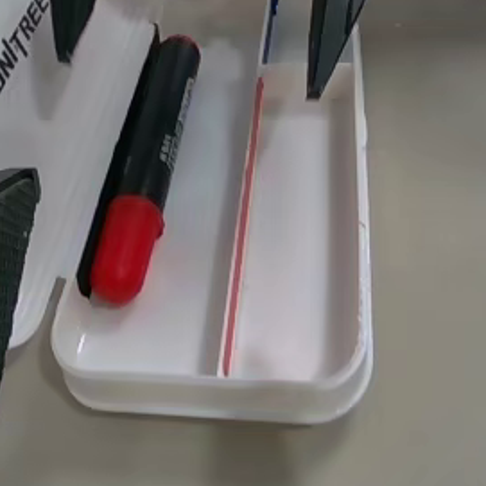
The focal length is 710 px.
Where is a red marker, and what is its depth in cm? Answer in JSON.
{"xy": [133, 228], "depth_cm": 22.5}
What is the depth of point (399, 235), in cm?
22.7
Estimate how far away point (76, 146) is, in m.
0.243
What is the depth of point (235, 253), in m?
0.227
